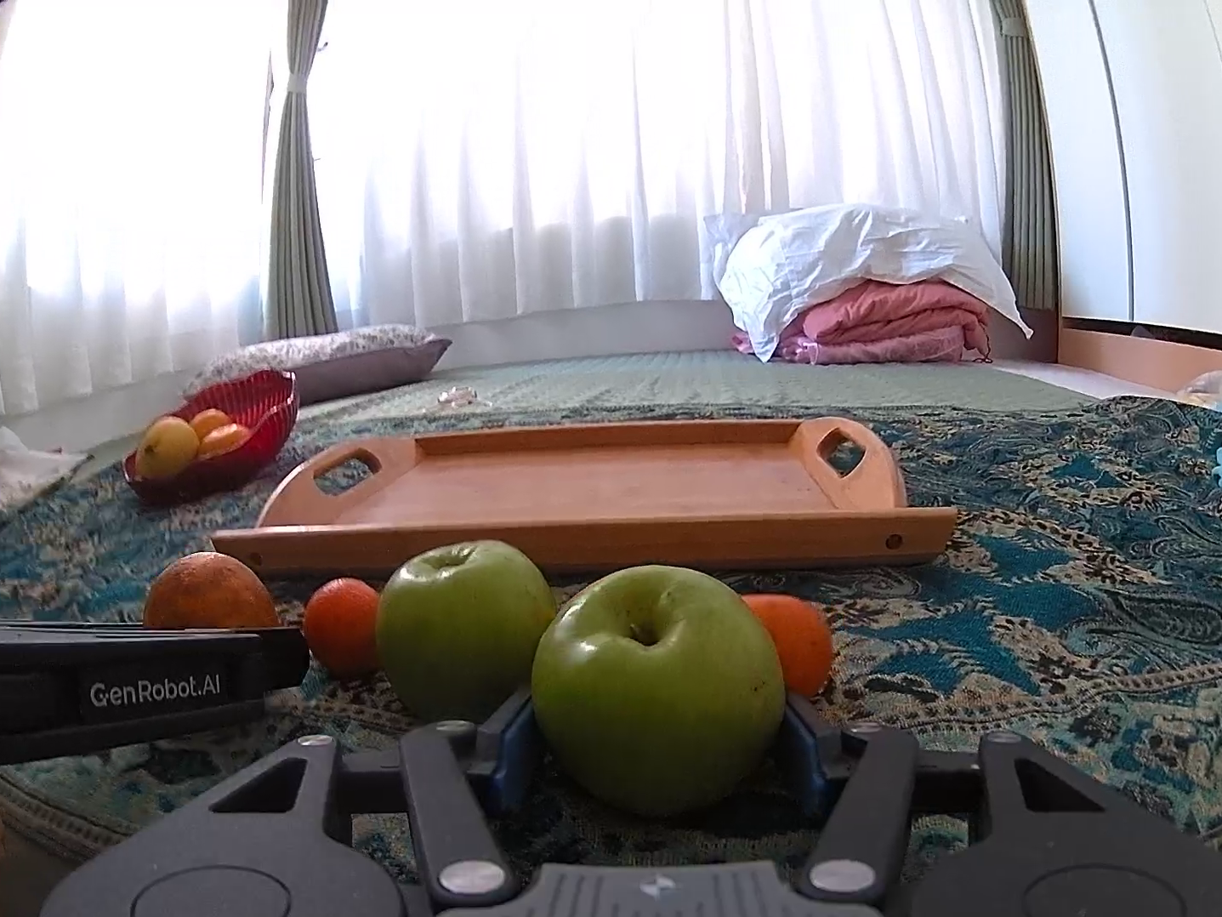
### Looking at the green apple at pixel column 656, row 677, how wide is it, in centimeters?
4.8 centimeters

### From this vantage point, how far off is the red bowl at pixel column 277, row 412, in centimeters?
53.2 centimeters

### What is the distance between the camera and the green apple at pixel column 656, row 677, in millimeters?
109 millimeters

